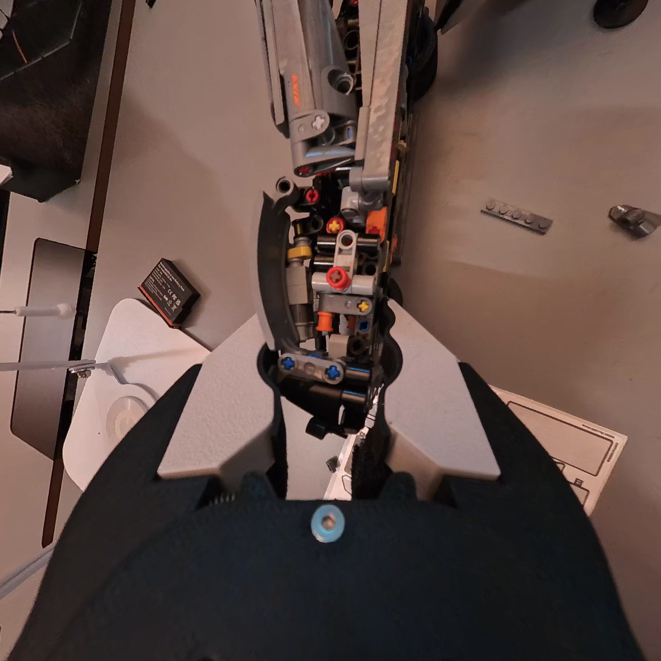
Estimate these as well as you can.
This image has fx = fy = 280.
I want to know how far the tabletop at (x=501, y=286) is from the camera. Measure in mm. Roughly is fine. 180 mm
I want to know how far the spot at (x=440, y=50) is from the camera. Measure in mm. Roughly is fine. 188 mm
I want to know how far the spot at (x=163, y=91) is from the camera. Measure in mm. Roughly is fine. 268 mm
I want to know how far the spot at (x=379, y=442) is from the camera. Measure in mm. Roughly is fine. 74 mm
I want to know how far the spot at (x=558, y=377) is from the camera. Measure in mm. Roughly is fine. 170 mm
I want to know how far the spot at (x=498, y=49) is from the camera. Measure in mm. Roughly is fine. 177 mm
Would the spot at (x=84, y=345) be more than 600 mm from the camera in this shot? no
What's the range from the camera to the spot at (x=393, y=114)? Measure in mm. Roughly is fine. 85 mm
